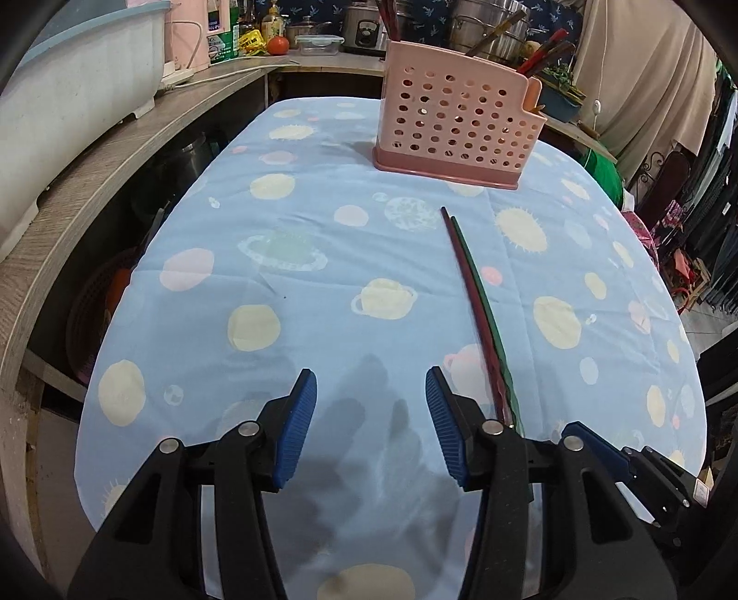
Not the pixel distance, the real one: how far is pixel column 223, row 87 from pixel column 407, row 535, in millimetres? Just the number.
535
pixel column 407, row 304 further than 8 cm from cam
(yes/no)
Yes
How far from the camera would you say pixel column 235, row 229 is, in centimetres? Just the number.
21.4
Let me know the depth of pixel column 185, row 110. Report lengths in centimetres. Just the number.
23.7
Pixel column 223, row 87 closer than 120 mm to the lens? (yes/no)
No
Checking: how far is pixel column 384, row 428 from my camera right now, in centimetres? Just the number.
14.4
